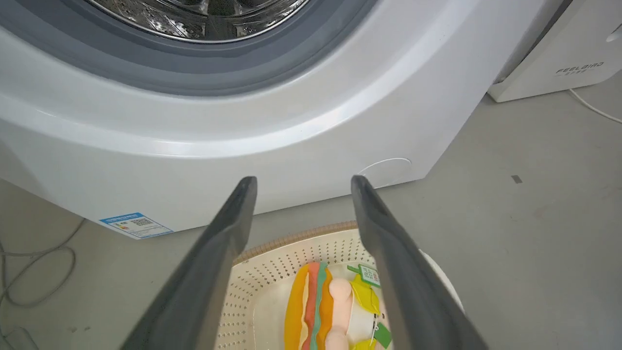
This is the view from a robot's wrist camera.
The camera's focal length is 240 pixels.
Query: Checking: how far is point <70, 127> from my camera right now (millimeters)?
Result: about 238mm
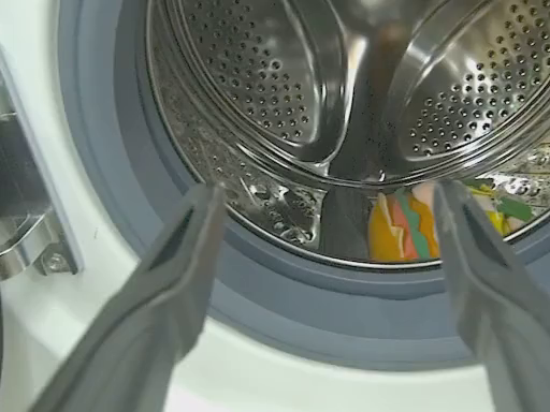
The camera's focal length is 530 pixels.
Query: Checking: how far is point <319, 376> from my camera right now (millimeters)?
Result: about 354mm
